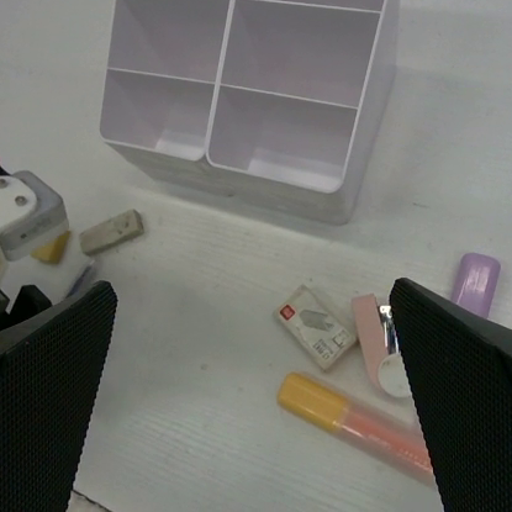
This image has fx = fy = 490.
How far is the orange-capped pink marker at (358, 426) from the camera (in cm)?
29.9
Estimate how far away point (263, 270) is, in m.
0.36
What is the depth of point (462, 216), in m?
0.34
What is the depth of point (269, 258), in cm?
36.5
